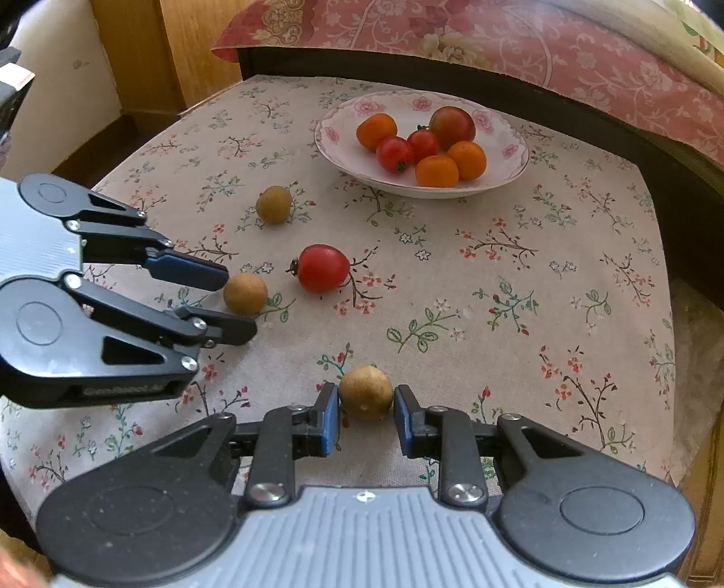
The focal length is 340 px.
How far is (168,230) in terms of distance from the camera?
0.795 feet

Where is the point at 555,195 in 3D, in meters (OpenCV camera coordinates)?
(0.170, -0.106, 0.253)

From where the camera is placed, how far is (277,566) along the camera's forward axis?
3.9 centimetres

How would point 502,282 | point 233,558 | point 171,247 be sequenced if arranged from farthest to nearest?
point 502,282 > point 171,247 > point 233,558

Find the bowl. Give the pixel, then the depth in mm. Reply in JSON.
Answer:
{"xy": [511, 149], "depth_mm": 250}

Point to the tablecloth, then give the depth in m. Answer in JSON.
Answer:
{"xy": [497, 281], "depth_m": 0.207}

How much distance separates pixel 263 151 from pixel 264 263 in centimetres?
15.2

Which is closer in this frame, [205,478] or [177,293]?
[205,478]

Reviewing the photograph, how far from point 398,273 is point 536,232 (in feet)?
0.387

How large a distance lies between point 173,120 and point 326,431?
963 mm

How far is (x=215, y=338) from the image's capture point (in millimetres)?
156

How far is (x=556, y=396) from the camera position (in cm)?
16.4

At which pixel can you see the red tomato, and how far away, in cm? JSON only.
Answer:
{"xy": [322, 267], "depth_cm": 19.1}

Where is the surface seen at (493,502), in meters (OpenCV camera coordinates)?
(0.026, 0.038, 0.057)

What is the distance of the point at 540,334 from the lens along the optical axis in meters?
0.185

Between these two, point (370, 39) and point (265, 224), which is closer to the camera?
point (265, 224)

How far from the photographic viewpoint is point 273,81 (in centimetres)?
40.2

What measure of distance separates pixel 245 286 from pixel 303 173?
0.140m

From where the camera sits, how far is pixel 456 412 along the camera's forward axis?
9.8 centimetres

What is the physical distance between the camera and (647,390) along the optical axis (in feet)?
0.517
